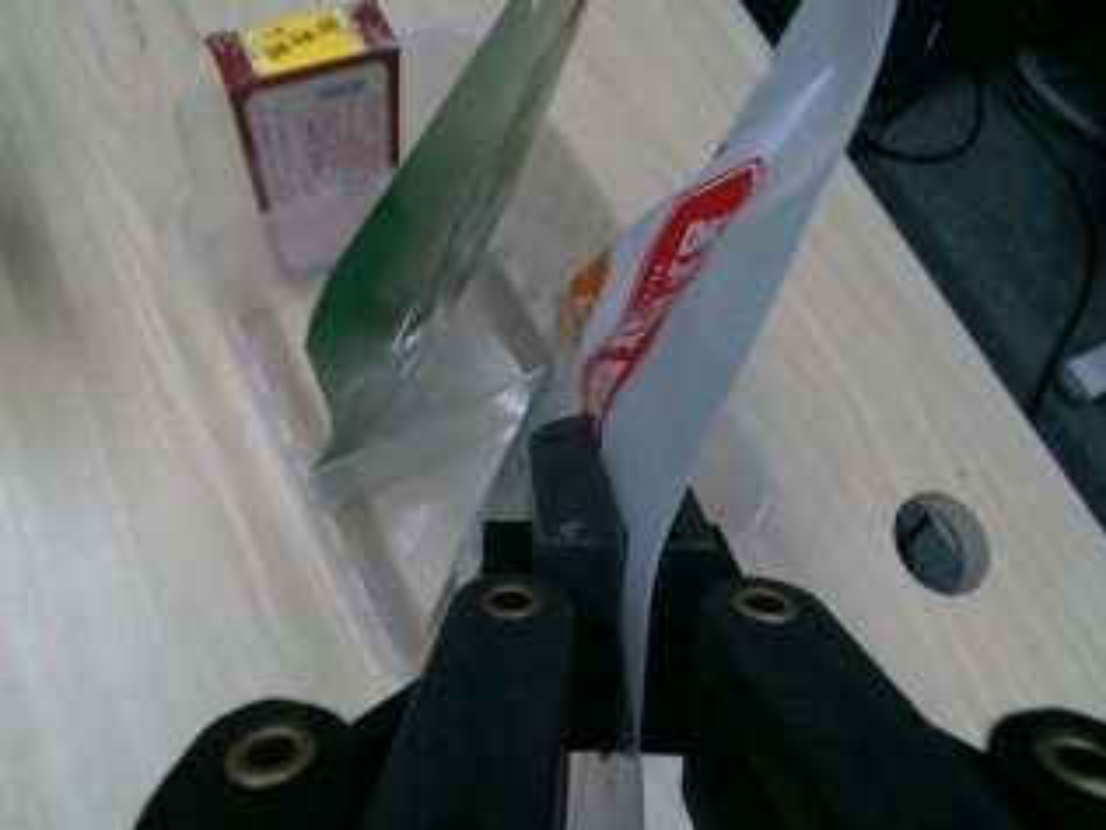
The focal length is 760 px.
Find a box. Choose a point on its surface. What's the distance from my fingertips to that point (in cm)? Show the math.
Where the fingertips would meet: pixel (577, 479), depth ≈ 11.2 cm
Box: pixel (309, 68), depth ≈ 24.6 cm
Forward = object depth − fingertip depth = 24.6 − 11.2 = 13.4 cm
Right of the fingertips ≈ -7.6 cm
Down from the fingertips ≈ -12.4 cm
Total distance = √(forward² + right² + down²) = √(13.4² + (-7.6)² + (-12.4)²) = 19.8 cm
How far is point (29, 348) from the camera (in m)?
0.325
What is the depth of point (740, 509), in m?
0.265
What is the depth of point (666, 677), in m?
0.080
